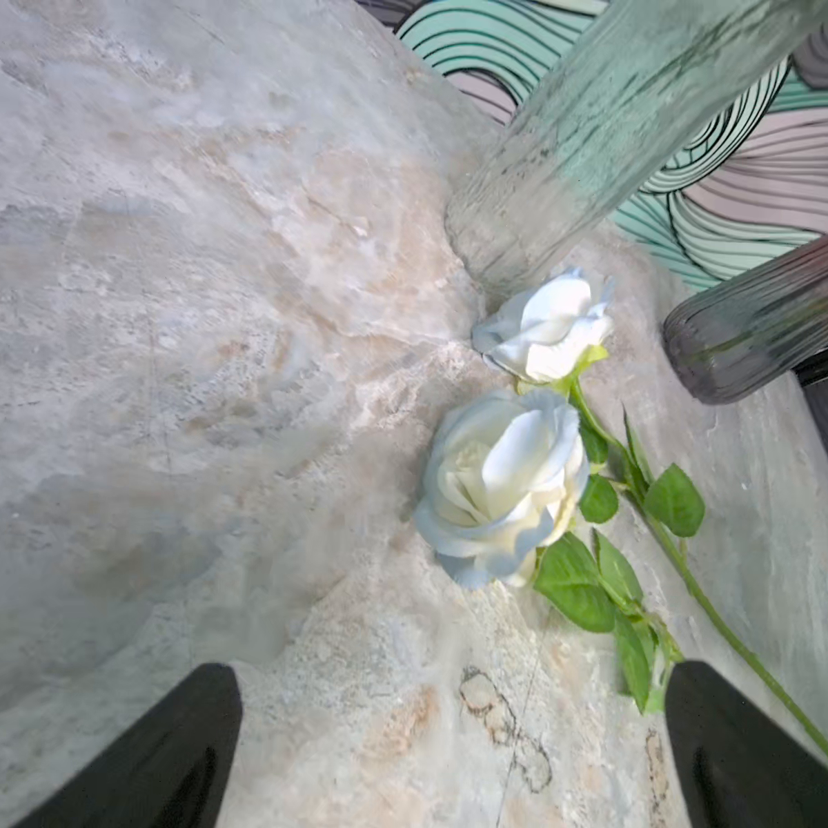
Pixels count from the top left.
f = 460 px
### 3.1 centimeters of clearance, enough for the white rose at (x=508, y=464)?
no

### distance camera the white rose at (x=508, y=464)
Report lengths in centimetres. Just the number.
18.2

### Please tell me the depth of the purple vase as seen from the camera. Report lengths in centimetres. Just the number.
40.5

